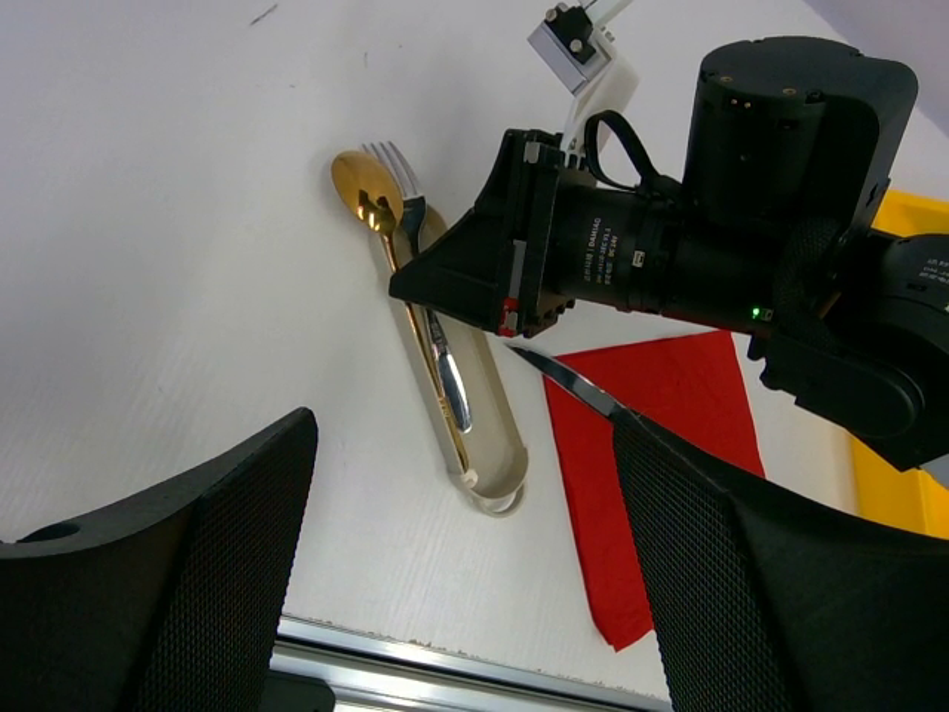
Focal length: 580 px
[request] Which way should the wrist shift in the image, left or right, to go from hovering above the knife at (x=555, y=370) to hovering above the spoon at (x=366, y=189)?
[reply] left
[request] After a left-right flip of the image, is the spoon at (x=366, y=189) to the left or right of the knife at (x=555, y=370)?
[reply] right
